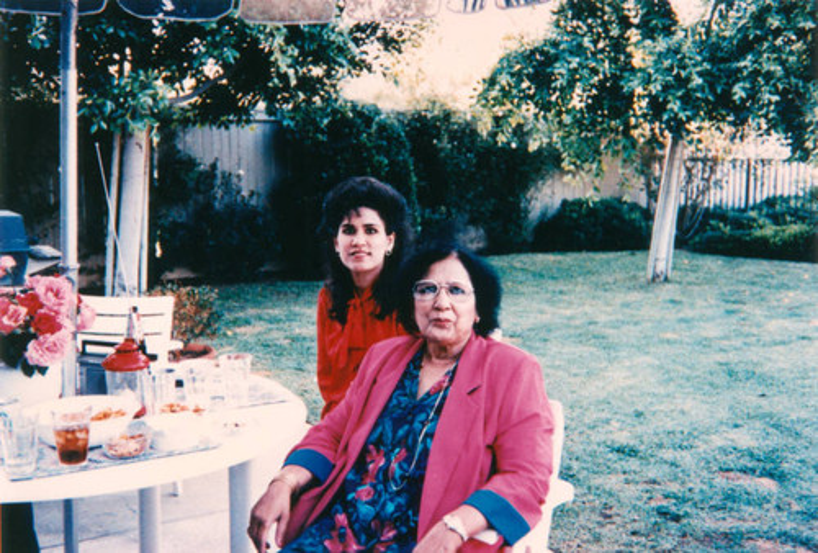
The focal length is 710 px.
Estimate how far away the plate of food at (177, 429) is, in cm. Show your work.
Edges: (151, 437), (212, 429)
True span ≈ 17.4 cm
Span in pixels = √((212 - 151)² + (437 - 429)²) = 62 px
Depth = focal length · true span / span in pixels = 710 · 17.4 / 62 = 199.3 cm
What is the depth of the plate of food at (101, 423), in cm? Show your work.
Edges: (38, 411), (139, 408)
True span ≈ 29.8 cm
Span in pixels = √((139 - 38)² + (411 - 408)²) = 101 px
Depth = focal length · true span / span in pixels = 710 · 29.8 / 101 = 209.5 cm
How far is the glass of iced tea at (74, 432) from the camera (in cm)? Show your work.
Edges: (71, 410), (71, 465)
True span ≈ 14.2 cm
Span in pixels = 465 - 410 = 55 px
Depth = focal length · true span / span in pixels = 710 · 14.2 / 55 = 183.3 cm
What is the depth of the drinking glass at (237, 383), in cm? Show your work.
Edges: (234, 353), (234, 406)
True span ≈ 17.2 cm
Span in pixels = 406 - 353 = 53 px
Depth = focal length · true span / span in pixels = 710 · 17.2 / 53 = 230.4 cm
